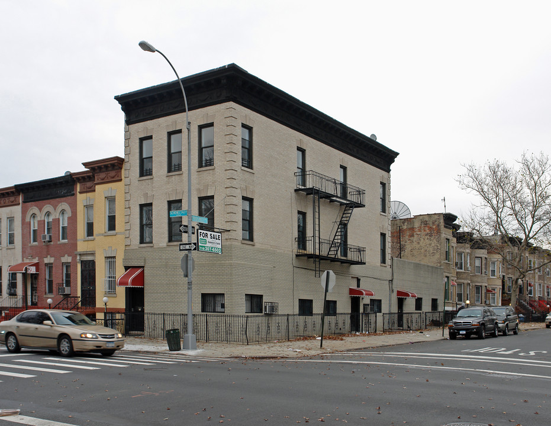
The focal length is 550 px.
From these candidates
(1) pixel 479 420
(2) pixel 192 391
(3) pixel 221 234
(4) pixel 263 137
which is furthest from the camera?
(4) pixel 263 137

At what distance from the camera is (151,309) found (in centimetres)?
2714

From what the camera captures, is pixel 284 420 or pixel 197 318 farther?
pixel 197 318

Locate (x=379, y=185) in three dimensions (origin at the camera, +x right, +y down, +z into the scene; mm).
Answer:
(7095, -1885, 37688)

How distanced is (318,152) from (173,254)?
10.3 m

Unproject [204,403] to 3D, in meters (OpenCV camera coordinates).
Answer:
(-1.25, 3.35, 9.68)

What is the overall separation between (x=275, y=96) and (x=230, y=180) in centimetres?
542

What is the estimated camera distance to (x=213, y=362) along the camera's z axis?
16750 millimetres

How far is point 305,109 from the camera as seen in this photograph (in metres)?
29.5

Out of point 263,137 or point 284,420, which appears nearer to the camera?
point 284,420

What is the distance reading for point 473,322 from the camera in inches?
1147

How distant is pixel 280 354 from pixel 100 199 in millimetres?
16159

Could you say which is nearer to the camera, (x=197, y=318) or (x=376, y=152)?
(x=197, y=318)

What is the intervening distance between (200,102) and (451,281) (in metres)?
35.2

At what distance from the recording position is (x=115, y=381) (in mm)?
12023

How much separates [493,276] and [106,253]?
46.3 metres

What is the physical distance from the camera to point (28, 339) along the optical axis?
17969 millimetres

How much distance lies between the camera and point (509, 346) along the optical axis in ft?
79.6

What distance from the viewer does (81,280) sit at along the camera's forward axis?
1235 inches

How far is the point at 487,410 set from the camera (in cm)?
910

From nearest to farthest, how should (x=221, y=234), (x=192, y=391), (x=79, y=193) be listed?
(x=192, y=391) < (x=221, y=234) < (x=79, y=193)

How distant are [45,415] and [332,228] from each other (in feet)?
79.5

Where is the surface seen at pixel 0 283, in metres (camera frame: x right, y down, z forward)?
(-18.21, 4.64, 36.41)
